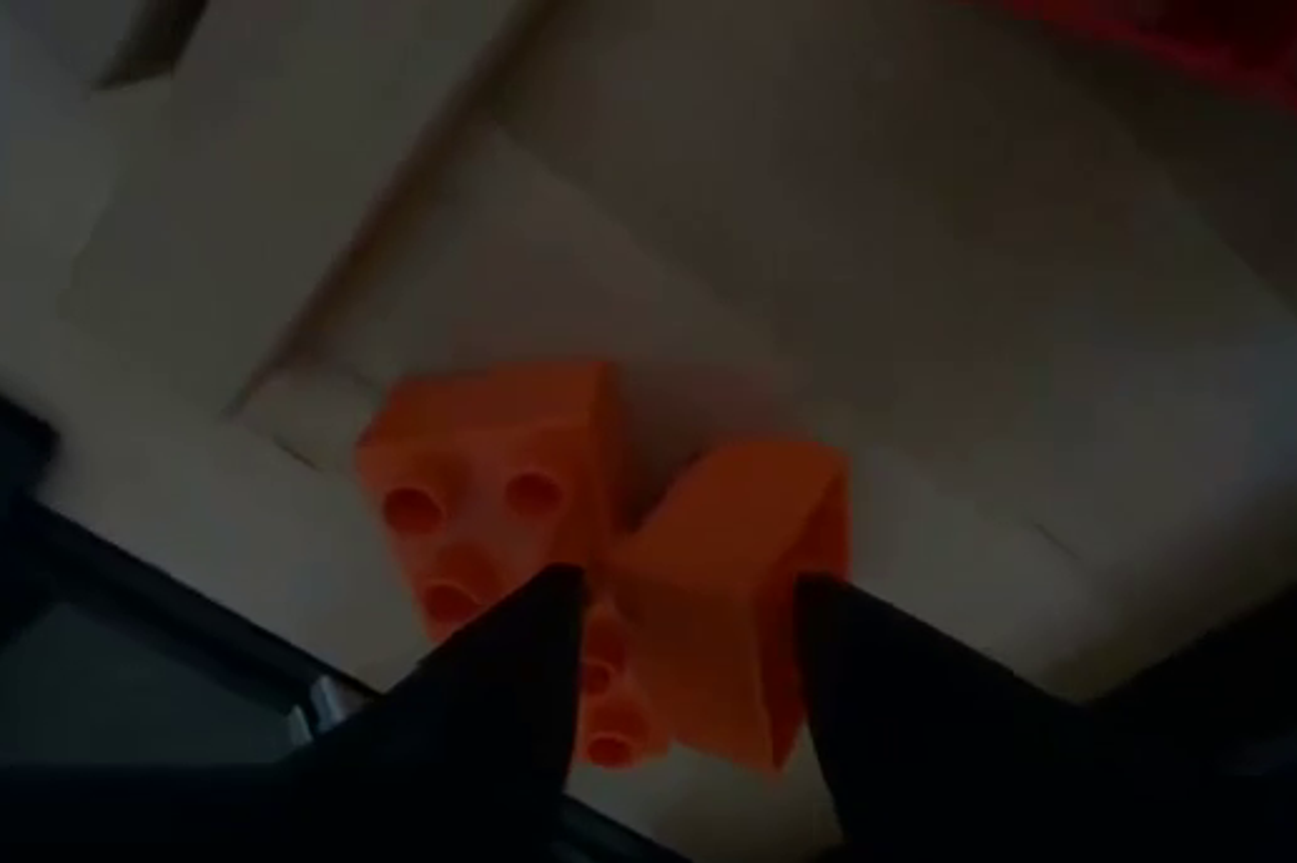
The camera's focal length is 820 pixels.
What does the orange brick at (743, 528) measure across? About 23 mm.
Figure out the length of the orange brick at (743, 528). About 43 mm.
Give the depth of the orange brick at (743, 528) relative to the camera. About 103 mm.
